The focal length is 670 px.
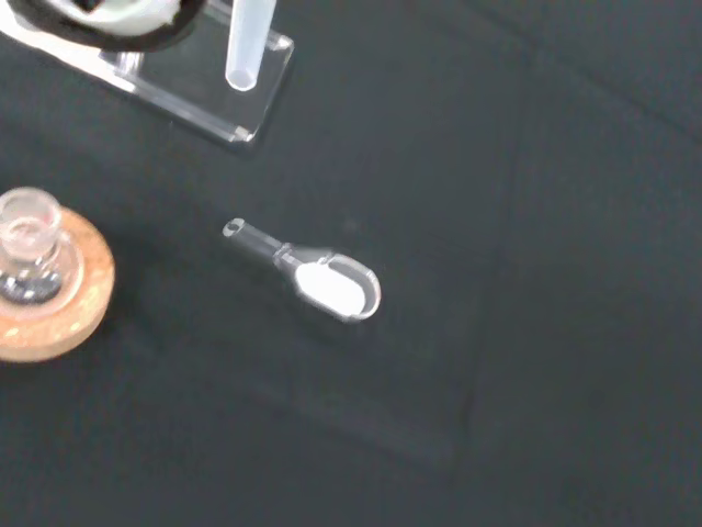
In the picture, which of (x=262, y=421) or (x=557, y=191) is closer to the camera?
(x=262, y=421)

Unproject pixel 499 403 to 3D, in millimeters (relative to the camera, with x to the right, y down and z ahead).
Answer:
(99, 95, 458)

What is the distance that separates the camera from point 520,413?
0.462 meters

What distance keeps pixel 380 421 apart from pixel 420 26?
0.336m

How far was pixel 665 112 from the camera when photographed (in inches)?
26.31

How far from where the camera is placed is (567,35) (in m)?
0.649

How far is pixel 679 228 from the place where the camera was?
0.609 m

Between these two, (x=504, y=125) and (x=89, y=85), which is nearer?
(x=89, y=85)

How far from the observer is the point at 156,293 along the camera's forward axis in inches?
15.28

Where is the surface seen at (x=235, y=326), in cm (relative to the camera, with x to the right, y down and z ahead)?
(-7.1, 3.7, 40.0)

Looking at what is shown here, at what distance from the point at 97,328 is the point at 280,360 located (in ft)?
0.343

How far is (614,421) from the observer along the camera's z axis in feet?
1.622

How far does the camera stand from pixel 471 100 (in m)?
0.560

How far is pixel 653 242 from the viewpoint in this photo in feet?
1.928

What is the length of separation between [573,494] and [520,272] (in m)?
0.160

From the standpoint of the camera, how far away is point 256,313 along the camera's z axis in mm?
409

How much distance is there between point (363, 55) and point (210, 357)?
0.902ft

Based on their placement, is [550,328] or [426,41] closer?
[550,328]

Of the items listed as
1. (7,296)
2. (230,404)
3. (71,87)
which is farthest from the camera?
(71,87)

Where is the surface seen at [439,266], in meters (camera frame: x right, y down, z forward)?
(0.061, 0.001, 0.481)

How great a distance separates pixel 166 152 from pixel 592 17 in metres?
0.473

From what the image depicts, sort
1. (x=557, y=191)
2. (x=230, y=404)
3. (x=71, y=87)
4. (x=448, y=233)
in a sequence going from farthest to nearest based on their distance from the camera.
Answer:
(x=557, y=191) → (x=448, y=233) → (x=71, y=87) → (x=230, y=404)

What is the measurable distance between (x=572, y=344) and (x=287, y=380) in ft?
0.749
